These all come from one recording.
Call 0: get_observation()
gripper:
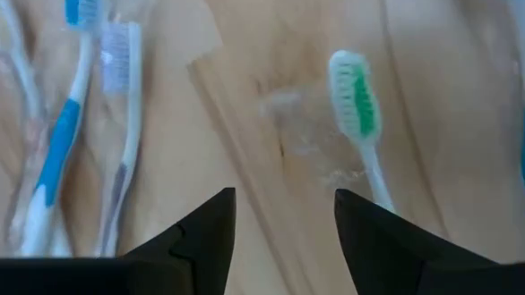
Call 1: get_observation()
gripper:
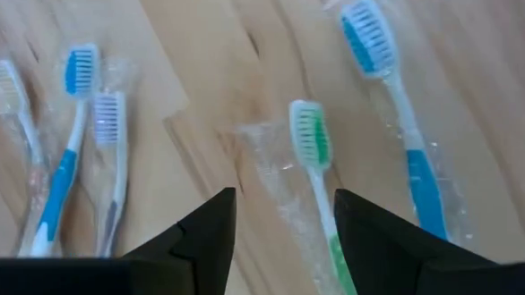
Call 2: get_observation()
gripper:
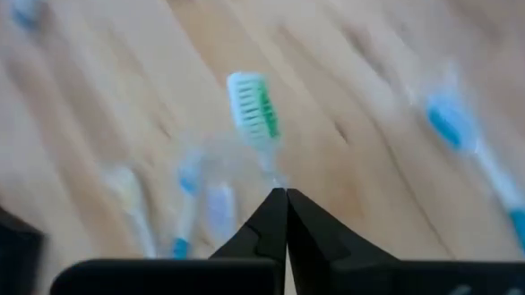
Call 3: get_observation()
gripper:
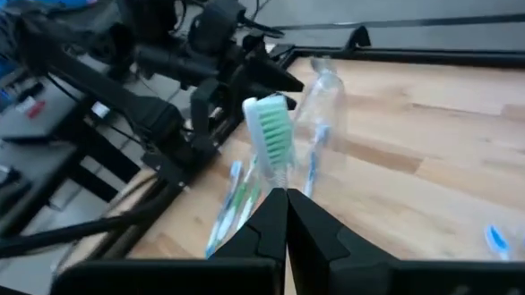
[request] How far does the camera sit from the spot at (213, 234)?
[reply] about 18.8 inches
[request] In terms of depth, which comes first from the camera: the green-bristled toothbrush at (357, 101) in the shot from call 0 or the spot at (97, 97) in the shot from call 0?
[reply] the green-bristled toothbrush at (357, 101) in the shot from call 0
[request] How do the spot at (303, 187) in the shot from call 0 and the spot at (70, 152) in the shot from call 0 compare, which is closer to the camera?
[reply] the spot at (303, 187) in the shot from call 0
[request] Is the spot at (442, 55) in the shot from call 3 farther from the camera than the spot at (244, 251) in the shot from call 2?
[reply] yes
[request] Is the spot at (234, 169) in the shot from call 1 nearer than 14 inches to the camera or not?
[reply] yes
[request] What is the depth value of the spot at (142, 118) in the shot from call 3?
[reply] about 19.8 inches
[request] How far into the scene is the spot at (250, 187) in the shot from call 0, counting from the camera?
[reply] about 5.1 inches
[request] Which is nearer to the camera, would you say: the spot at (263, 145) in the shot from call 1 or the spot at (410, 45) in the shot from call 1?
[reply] the spot at (410, 45) in the shot from call 1
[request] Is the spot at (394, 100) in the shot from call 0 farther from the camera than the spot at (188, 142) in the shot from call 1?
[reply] no
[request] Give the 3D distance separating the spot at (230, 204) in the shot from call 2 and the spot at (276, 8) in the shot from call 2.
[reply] about 5.0 inches
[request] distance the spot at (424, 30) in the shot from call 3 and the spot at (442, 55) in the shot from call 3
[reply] about 69.6 inches
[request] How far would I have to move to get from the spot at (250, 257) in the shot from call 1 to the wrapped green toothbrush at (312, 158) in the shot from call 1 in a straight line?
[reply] about 2.7 inches
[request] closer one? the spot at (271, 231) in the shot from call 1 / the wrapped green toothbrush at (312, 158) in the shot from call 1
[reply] the wrapped green toothbrush at (312, 158) in the shot from call 1
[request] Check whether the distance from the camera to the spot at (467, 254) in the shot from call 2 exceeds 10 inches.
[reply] no
